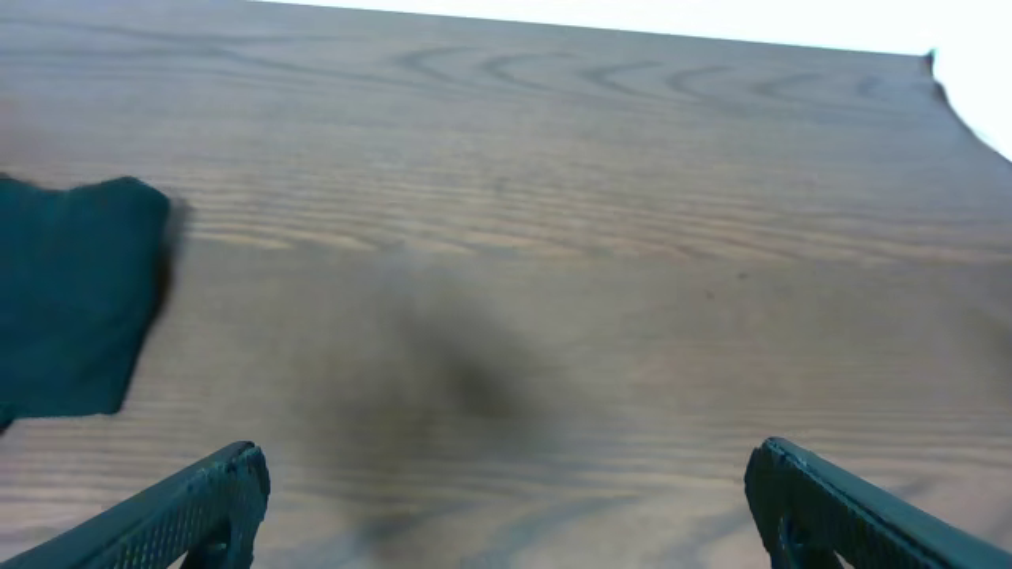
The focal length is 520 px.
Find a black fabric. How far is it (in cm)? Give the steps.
Position in the image: (79, 234)
Opposite edges: (85, 187), (85, 414)
Size in the image = 414 - 187 = 227 px
Real size ≈ 14.2 cm
Distance from the camera = focal length × real size / size in the image = 520 × 14.2 / 227 = 32.5 cm
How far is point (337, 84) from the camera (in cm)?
49.6
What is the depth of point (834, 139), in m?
0.535
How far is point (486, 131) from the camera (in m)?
0.479
